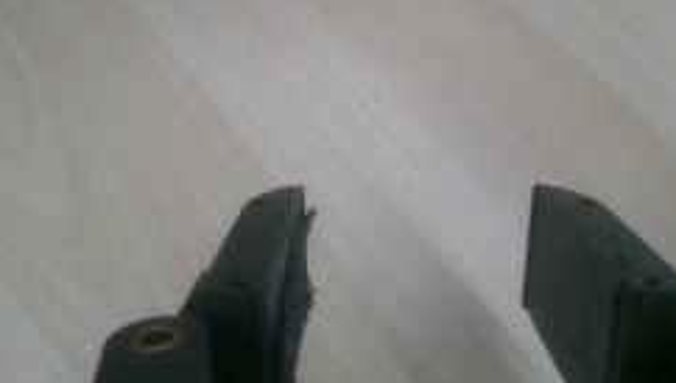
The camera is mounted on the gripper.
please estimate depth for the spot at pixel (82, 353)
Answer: I'd say 14 centimeters.
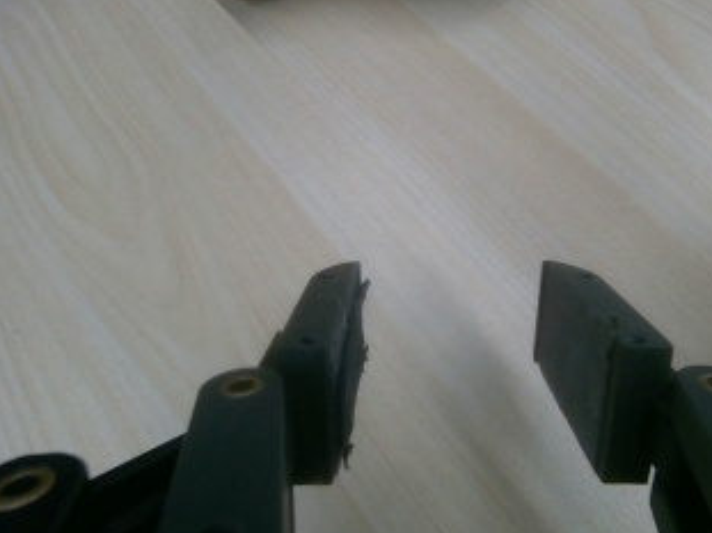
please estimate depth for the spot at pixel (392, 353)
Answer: I'd say 14 centimeters.
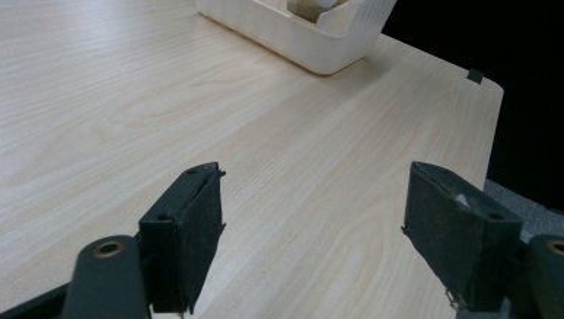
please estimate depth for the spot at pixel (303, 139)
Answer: I'd say 27 centimeters.
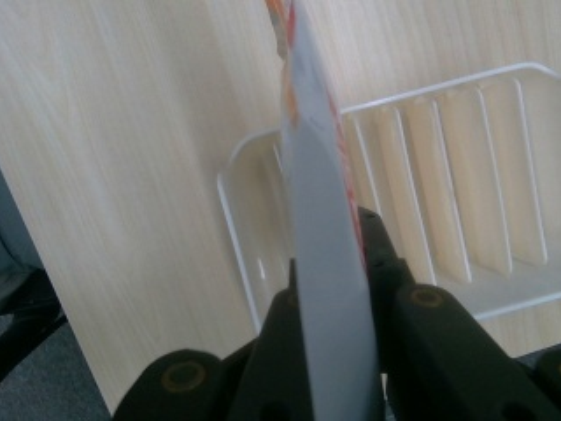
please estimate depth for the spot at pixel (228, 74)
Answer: I'd say 29 centimeters.
